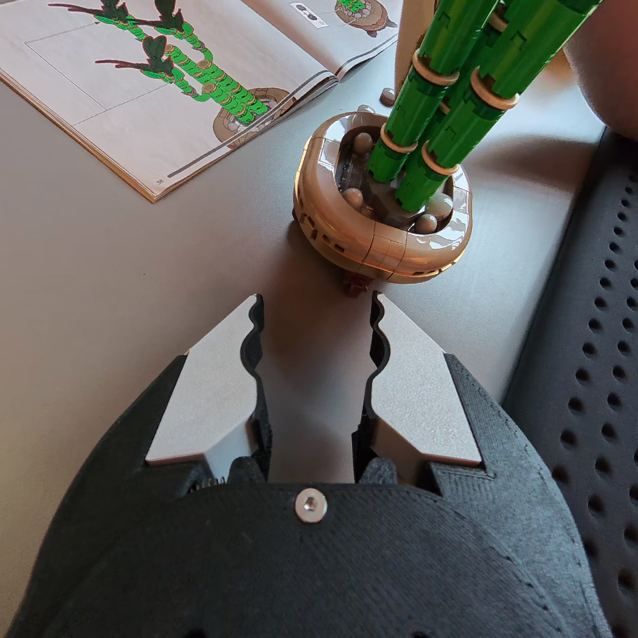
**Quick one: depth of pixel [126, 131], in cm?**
Somewhere near 17.1 centimeters.

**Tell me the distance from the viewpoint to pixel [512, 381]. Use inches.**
That's 6.8 inches.

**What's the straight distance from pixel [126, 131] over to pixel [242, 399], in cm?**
19.9 centimeters or so.

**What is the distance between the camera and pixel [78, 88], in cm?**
Approximately 17.3 centimeters.

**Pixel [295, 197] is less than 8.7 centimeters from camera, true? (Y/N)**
N

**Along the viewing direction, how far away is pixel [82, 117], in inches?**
Depth: 6.6 inches.

